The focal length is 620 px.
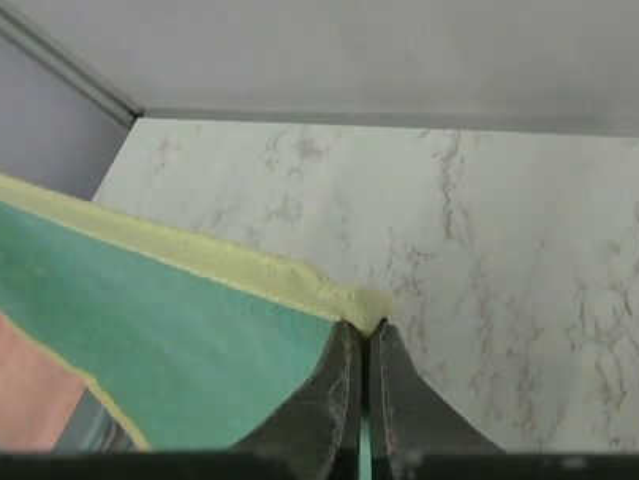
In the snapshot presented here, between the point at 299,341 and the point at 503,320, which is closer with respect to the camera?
the point at 299,341

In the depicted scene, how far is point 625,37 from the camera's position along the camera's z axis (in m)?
0.370

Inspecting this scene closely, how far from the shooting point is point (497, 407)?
0.392 meters

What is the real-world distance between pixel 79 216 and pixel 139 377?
0.063 metres

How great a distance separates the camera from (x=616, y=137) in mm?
432

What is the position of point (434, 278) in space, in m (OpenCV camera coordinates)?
(0.087, 0.029, 0.464)

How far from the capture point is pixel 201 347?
7.64 inches

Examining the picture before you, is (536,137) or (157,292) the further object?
(536,137)

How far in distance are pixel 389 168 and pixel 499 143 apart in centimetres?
9.9

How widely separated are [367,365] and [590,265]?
0.329m

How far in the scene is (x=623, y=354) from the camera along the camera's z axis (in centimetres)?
36.2

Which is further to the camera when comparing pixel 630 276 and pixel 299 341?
pixel 630 276

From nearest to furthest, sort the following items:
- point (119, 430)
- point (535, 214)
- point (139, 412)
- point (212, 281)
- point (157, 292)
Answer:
point (212, 281)
point (157, 292)
point (139, 412)
point (535, 214)
point (119, 430)

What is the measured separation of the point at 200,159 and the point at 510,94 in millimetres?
366

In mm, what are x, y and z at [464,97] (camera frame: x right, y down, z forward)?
(121, -118, 508)

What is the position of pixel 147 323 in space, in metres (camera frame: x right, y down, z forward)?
(-0.056, 0.028, 0.208)

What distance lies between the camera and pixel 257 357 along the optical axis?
0.575 ft

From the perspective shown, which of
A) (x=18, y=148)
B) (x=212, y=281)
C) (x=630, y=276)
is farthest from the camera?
(x=18, y=148)

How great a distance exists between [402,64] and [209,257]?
14.83 inches

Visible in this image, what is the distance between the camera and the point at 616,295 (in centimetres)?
38.1

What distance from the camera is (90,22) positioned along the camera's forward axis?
67.9cm

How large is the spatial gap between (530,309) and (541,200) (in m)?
0.086

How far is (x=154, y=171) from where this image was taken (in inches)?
29.45
